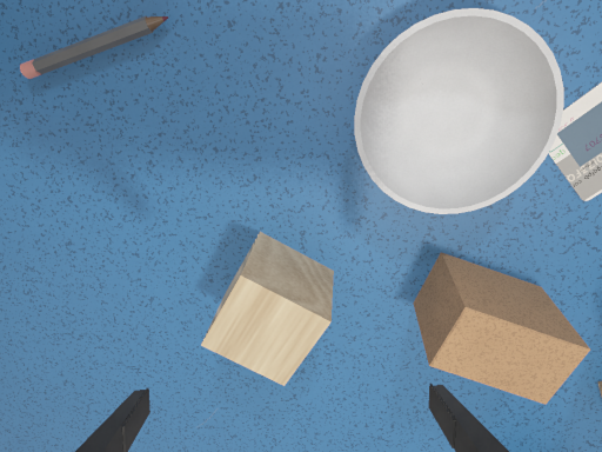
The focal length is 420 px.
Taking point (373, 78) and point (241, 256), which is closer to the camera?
point (373, 78)

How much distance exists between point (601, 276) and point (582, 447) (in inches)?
5.95

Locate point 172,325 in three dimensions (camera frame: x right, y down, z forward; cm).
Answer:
(-9.4, 7.3, 30.6)

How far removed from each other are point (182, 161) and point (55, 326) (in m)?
0.175

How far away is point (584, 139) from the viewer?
0.226m

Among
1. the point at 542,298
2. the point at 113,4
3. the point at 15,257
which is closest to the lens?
the point at 113,4

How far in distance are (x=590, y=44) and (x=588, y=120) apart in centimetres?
3.8

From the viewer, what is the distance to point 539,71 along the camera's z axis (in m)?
0.197

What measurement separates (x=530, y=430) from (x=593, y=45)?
0.266 metres

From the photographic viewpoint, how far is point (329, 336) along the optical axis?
0.296m

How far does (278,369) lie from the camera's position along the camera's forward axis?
24.2 centimetres

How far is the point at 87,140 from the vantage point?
0.254m

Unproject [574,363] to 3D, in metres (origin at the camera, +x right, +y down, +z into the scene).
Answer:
(0.140, 0.070, 0.214)

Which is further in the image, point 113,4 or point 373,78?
point 113,4

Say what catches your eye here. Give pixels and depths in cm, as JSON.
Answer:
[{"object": "box", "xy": [495, 330], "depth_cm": 21.0}, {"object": "bowl", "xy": [459, 111], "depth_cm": 22.3}, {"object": "block", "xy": [273, 310], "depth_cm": 22.5}, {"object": "pencil", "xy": [91, 46], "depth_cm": 22.4}]

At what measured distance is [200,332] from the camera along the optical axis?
1.005 feet

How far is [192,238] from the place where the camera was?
0.902 ft

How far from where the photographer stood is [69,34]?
0.230 metres
